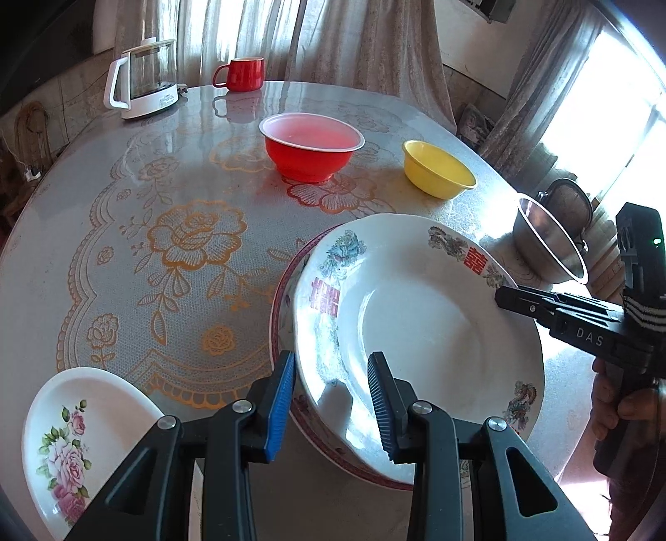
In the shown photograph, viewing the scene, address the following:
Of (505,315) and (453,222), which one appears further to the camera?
(453,222)

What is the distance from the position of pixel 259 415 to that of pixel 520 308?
0.192m

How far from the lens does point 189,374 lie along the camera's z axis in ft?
0.443

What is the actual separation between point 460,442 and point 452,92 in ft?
9.393

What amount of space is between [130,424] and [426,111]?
2.118 meters

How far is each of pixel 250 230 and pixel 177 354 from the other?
119 mm

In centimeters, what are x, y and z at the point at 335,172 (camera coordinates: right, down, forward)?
(0.5, -13.0, 25.9)

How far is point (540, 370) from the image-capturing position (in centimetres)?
14.3

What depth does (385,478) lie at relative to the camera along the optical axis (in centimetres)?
8.8

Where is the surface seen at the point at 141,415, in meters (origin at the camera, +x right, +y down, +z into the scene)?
(-0.101, 0.066, 0.095)

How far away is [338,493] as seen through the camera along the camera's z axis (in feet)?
0.380

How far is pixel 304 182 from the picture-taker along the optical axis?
25.9cm

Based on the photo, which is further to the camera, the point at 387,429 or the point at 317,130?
the point at 317,130

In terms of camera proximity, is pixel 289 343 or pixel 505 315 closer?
pixel 289 343

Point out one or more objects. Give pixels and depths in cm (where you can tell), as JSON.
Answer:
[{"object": "small rose-patterned plate", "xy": [83, 416]}, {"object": "white plate", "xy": [416, 325], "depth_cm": 18.0}, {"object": "red mug", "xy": [244, 73]}, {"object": "kettle", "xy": [142, 79]}]

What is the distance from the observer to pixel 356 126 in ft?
1.301

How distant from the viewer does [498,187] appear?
424mm

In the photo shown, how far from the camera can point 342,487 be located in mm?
118
